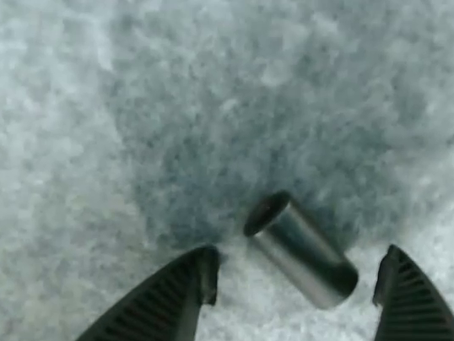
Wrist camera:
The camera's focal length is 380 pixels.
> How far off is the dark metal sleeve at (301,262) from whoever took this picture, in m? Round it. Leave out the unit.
0.11
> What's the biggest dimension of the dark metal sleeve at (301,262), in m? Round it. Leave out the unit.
0.04
